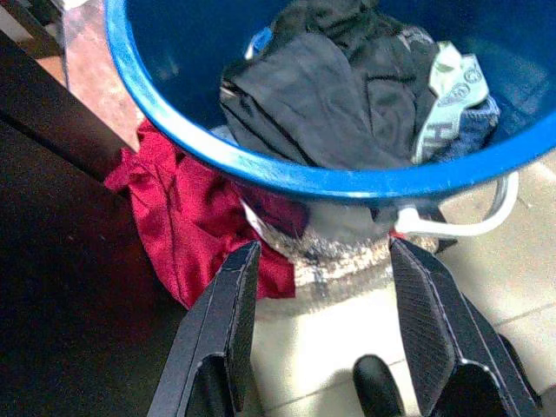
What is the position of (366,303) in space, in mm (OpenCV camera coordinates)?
(151, 174, 649)

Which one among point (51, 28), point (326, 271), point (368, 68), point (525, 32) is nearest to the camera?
point (525, 32)

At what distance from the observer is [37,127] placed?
0.30m

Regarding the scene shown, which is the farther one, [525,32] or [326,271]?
[326,271]

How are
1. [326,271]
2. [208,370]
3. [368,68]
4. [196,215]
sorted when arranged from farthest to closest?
[326,271] > [196,215] > [368,68] > [208,370]

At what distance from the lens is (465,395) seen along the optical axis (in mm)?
70

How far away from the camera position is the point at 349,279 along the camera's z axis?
46.9 centimetres

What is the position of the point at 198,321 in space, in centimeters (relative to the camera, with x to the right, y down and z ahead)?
(-1.8, 2.4, 7.4)

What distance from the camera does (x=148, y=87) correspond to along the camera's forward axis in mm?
195

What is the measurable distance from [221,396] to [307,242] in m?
0.36

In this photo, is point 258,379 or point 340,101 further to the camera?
point 258,379

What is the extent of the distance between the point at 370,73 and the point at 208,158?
0.745 feet

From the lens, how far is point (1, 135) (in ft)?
0.80

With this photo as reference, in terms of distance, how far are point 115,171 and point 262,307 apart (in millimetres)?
262

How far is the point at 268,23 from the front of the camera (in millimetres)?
377

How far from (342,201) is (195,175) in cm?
26.5

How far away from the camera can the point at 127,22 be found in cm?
21.3

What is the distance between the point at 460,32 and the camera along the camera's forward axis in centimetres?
33.6

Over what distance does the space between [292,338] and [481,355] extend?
24.18 inches

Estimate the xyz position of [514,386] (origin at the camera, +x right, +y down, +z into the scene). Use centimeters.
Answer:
(4.0, 3.1, 6.2)

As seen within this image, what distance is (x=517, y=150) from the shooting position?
16.9 centimetres

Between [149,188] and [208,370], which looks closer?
[208,370]

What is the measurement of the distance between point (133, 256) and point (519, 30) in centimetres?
39.8
